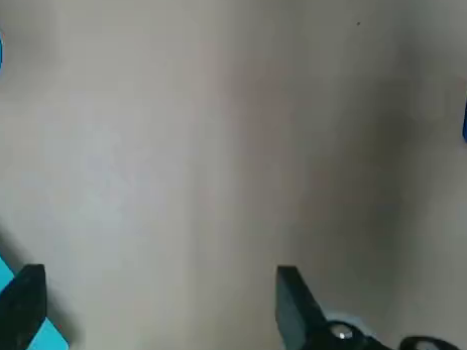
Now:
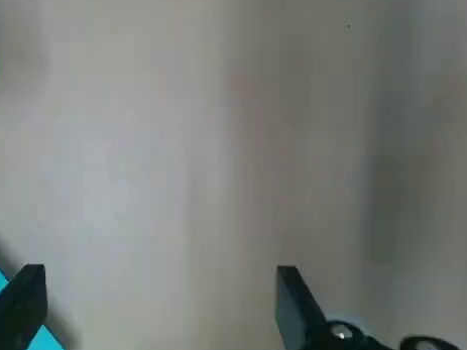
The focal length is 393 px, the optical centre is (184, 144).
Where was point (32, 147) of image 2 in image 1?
[39, 137]
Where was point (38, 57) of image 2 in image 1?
[47, 48]
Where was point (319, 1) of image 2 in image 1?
out of view
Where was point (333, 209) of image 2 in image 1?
[337, 205]
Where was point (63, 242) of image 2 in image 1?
[67, 233]
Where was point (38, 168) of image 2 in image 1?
[45, 159]
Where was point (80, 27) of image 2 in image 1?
[89, 19]
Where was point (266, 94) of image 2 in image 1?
[273, 89]
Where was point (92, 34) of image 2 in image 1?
[101, 26]
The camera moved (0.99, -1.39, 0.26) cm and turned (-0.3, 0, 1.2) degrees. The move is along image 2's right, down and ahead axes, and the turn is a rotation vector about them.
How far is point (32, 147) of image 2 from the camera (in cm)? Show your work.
Same point in image 1: (39, 137)
Lens distortion: small
With the camera's turn undone = (39, 137) rotated by (0.3, 0, -1.2) degrees = (39, 138)
Disparity in y = 138 - 147 = -9 px, too small to triangulate
Depth by eye ≈ 59.9 cm
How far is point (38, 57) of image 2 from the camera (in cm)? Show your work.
Same point in image 1: (47, 48)
Lens distortion: small
With the camera's turn undone = (47, 48) rotated by (0.3, 0, -1.2) degrees = (45, 49)
Disparity in y = 49 - 57 = -8 px, too small to triangulate
Depth by eye ≈ 57.6 cm
